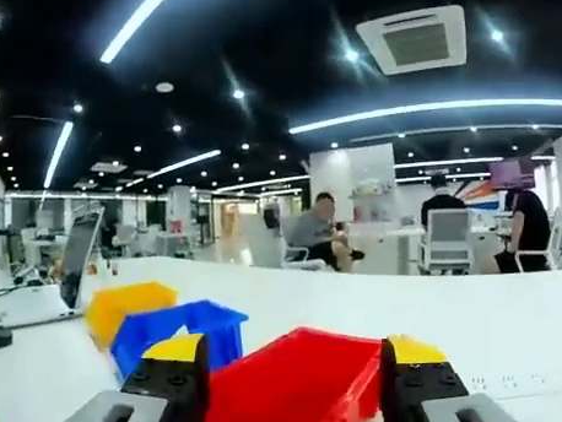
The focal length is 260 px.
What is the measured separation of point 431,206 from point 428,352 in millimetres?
2479

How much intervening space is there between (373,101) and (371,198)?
143.2cm

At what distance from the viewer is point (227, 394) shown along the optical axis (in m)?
0.17

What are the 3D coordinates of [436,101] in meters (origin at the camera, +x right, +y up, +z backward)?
(2.122, 1.546, -2.891)

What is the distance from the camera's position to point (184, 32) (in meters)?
1.89

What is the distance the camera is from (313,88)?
2.98m

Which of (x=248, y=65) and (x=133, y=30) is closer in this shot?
(x=133, y=30)

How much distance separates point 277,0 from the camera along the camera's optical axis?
1582mm

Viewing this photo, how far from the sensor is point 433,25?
4.579 feet

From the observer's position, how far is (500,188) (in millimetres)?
2035

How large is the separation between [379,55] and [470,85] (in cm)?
150.1

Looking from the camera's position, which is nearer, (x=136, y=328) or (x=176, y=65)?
(x=136, y=328)

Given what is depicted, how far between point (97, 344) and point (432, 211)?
95.66 inches

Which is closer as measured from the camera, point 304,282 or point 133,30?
point 304,282

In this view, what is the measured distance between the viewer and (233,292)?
2.305 ft

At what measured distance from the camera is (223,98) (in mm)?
3170

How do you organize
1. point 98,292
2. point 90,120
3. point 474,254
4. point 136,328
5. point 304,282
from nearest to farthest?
point 136,328 < point 98,292 < point 304,282 < point 474,254 < point 90,120

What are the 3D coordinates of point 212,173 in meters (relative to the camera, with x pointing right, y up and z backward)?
(-1.326, 0.730, -4.899)

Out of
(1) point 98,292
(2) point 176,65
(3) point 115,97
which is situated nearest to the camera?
(1) point 98,292

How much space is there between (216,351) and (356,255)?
2.82 metres

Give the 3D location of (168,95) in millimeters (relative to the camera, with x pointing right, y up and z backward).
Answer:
(-1479, 1518, -2929)

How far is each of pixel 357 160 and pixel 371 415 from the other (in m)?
4.11

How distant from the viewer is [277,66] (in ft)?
8.34
